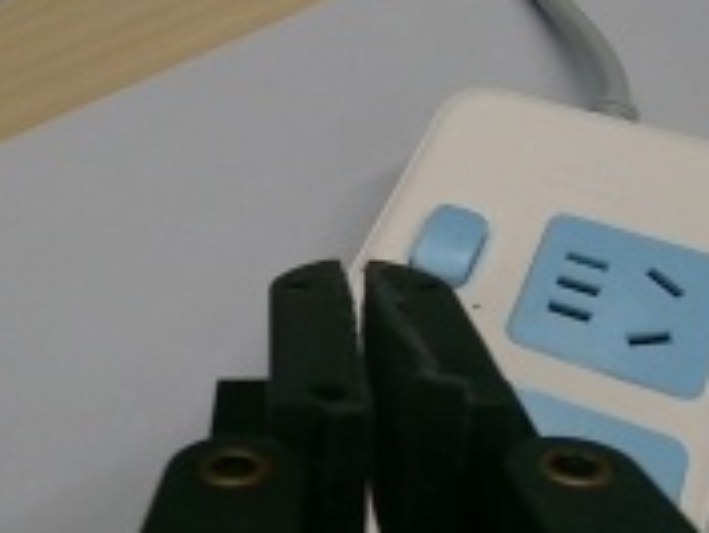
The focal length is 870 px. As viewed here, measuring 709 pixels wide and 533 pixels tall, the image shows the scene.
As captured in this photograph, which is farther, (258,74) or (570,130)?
(258,74)

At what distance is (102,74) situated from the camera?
11.38 inches

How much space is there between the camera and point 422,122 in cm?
24.0

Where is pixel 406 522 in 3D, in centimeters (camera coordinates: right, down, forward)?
(0.5, 2.4, 8.1)

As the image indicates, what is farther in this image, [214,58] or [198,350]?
[214,58]

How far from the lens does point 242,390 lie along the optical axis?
0.089 metres

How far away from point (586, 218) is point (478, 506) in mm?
108

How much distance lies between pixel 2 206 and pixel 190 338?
0.068 m

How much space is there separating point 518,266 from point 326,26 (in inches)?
5.10

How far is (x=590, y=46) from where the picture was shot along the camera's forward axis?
24.1 cm

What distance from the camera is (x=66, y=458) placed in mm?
173

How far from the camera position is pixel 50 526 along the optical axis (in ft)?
0.535

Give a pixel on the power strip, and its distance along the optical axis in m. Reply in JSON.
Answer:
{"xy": [646, 190], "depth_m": 0.182}

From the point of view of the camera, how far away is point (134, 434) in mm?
177

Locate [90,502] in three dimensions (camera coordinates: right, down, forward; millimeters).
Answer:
(-53, 47, 167)

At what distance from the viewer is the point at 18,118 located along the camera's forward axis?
0.276 metres

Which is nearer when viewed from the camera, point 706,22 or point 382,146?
point 382,146

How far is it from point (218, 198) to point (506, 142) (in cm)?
7.4
